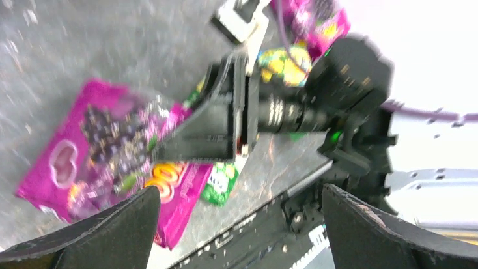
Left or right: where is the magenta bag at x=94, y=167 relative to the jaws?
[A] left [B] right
A
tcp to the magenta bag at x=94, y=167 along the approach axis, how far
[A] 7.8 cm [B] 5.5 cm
A
